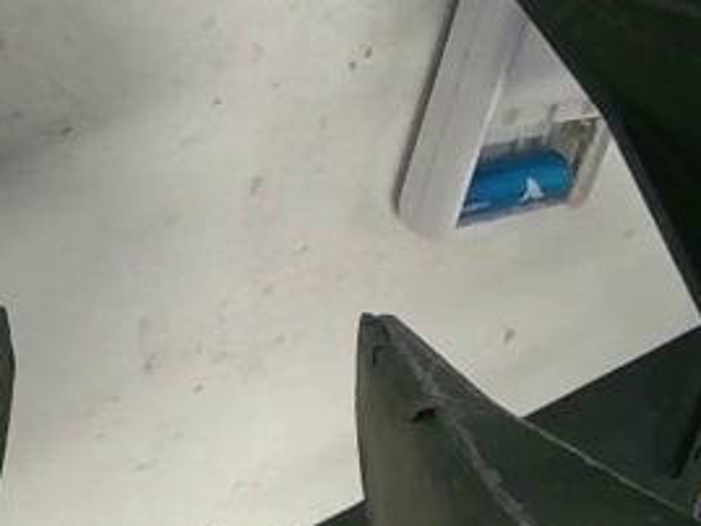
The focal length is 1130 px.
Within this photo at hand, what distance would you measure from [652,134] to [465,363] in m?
0.128

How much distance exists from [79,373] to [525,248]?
0.134m

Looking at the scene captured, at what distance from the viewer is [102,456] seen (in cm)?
21.6

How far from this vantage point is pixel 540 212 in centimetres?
28.8

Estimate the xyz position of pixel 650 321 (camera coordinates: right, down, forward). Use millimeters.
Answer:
(95, 18, 377)

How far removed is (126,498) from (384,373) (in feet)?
0.390

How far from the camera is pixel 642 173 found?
184mm

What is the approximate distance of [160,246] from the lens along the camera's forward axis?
0.198m

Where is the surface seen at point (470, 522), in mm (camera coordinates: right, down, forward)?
(8, 19, 84)

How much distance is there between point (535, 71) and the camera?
225 mm

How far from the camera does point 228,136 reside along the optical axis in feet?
0.644

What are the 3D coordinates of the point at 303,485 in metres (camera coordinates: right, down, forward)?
(-0.012, 0.053, 0.274)

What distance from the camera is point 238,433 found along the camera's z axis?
24.4 centimetres

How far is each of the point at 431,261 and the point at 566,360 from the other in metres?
0.098

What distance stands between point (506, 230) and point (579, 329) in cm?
7.1

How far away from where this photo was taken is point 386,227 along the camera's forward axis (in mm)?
246

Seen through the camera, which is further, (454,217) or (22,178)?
(454,217)

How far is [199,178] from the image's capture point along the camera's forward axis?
0.197m

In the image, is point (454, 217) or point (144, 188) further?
point (454, 217)
